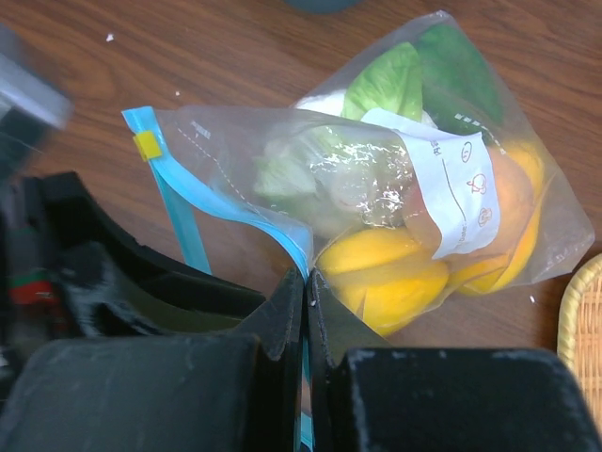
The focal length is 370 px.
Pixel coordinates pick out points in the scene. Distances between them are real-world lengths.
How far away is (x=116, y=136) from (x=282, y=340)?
12.76 inches

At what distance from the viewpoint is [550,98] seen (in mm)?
310

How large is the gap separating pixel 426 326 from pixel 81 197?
0.262 m

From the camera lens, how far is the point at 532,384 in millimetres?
31

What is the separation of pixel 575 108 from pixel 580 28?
7.1cm

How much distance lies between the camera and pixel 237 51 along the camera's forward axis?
13.02 inches

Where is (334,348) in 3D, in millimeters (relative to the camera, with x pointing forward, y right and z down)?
(73, 5, 23)

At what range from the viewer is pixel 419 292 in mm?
242

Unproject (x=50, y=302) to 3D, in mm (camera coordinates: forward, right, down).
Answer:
(98, -69, 19)

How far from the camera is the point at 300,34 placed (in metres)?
0.328

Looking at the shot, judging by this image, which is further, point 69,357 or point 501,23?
point 501,23

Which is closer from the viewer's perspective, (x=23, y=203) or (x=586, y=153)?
(x=23, y=203)

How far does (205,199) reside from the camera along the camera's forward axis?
0.177m

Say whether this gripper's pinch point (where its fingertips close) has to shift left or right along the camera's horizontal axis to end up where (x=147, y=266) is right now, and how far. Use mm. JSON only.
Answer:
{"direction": "left", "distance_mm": 66}

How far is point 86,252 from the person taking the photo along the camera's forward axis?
10.7 centimetres

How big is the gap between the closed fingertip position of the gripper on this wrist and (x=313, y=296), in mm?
39

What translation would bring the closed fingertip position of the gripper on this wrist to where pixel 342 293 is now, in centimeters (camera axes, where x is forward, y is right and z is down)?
(9.4, 2.4, 2.2)

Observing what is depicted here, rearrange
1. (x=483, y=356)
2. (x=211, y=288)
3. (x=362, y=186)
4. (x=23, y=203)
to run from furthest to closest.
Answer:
(x=362, y=186)
(x=211, y=288)
(x=23, y=203)
(x=483, y=356)

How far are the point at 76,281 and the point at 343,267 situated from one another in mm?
163

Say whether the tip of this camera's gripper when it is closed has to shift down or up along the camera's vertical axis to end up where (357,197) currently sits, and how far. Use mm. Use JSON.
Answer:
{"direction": "up", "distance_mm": 40}

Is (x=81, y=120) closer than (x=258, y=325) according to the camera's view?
No

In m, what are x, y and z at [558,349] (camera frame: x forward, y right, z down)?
(0.275, 0.188, 0.088)

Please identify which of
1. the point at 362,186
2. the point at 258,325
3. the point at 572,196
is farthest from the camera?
the point at 572,196

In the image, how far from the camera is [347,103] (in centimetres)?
23.0

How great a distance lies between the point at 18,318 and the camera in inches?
3.65

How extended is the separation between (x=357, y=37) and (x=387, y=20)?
3.0 centimetres

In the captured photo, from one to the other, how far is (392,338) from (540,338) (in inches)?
4.64
